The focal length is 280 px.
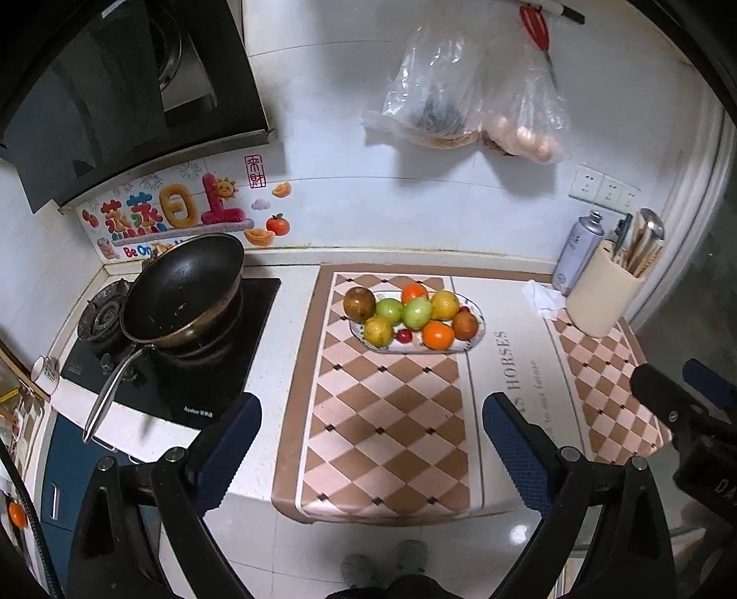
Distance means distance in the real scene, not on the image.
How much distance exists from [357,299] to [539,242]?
51.1 cm

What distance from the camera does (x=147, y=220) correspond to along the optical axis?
598 millimetres

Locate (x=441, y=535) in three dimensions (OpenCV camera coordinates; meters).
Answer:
(0.287, 0.888, 0.844)

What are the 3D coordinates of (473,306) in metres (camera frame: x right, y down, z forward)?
(0.222, -0.015, 0.580)

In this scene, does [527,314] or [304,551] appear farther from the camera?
[304,551]

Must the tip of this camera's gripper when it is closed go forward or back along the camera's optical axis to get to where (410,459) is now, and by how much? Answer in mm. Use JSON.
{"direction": "forward", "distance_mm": 270}

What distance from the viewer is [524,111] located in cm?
32.8

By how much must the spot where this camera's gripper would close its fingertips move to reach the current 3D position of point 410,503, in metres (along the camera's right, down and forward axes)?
(0.060, 0.250, 0.220)

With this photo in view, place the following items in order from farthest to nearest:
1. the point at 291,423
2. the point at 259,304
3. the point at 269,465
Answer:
the point at 259,304
the point at 291,423
the point at 269,465

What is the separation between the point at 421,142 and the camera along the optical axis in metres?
0.445

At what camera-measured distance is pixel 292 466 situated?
1.276 feet

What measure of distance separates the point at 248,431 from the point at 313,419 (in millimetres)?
375

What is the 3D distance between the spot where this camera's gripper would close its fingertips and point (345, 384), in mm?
374

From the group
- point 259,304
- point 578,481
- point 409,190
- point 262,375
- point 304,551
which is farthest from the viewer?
point 304,551

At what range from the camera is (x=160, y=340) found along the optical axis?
1.223 ft

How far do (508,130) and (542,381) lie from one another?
47.9cm

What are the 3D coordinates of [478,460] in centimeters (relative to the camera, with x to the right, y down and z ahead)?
(17.6, 23.8, 39.1)

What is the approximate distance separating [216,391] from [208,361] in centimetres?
7.5

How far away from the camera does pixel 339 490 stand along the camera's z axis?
0.366 metres

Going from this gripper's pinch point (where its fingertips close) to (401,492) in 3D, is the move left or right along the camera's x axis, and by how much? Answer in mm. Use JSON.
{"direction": "right", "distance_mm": 47}

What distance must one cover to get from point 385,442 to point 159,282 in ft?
1.985

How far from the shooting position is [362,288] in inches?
20.86

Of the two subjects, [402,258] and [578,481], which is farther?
[402,258]

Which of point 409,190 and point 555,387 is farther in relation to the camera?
point 409,190

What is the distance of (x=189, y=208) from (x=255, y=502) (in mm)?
682

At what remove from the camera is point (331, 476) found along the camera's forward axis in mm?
381

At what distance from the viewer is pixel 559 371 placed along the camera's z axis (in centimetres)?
49.2
